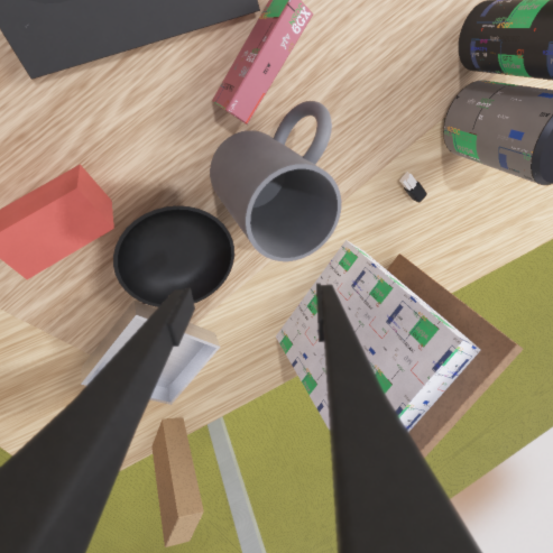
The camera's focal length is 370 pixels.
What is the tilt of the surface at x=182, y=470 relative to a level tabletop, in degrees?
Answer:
90 deg
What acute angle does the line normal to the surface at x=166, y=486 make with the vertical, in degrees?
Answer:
90 deg
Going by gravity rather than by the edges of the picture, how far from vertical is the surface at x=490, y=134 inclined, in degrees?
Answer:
0 deg
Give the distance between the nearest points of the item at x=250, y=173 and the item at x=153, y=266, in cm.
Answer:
1.1 cm
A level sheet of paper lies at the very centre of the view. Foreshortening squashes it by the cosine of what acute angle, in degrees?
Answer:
39 deg
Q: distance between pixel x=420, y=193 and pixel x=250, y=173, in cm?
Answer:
22.3 cm
